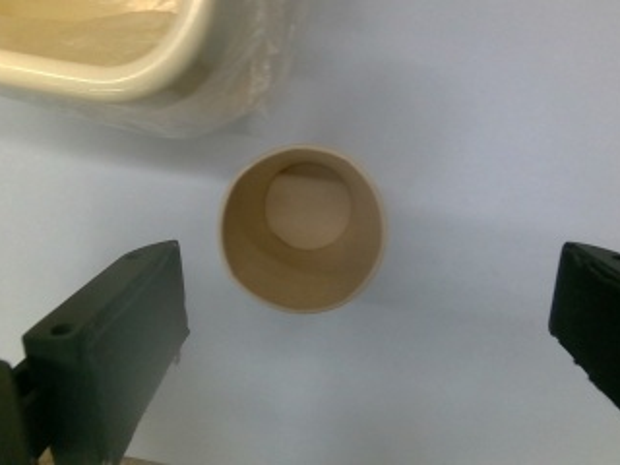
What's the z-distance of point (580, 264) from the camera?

Roughly 8.4cm.

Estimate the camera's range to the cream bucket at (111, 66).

Estimated at 10.9cm.

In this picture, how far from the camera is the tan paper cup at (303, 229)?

25.7cm from the camera.

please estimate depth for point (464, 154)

I'd say 25.1cm.

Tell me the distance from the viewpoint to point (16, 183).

Its depth is about 25.9cm.

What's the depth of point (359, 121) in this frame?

24.9cm from the camera.

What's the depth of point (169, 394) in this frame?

It's about 28.5cm away.

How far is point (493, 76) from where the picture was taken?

It's about 24.3cm away.

